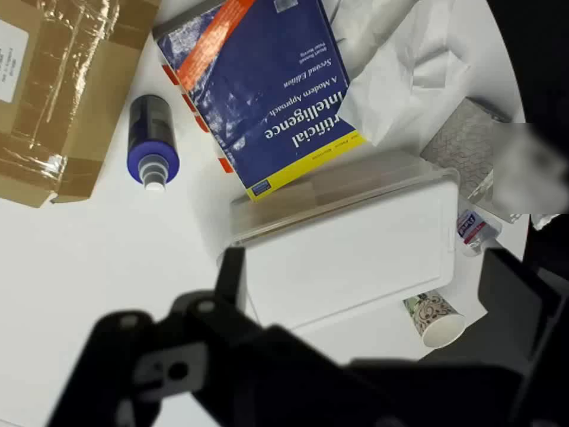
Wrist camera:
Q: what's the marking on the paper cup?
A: A dark swirly pattern
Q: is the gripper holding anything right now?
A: Doesn't look like it, nothing clearly gripped
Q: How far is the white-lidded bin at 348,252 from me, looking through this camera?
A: 59.2cm
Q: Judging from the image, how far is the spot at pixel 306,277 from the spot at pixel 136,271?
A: 27.3cm
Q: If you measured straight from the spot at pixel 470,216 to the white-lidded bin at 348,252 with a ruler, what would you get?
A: 25.2cm
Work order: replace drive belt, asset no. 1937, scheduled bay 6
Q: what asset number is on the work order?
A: 1937
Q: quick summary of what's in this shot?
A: A wrist-camera view of a white table with a blue textbook, a plastic box with a white lid, a blue bottle, a cardboard box, a paper cup and some crumpled paper, with dark gripper parts at the bottom.
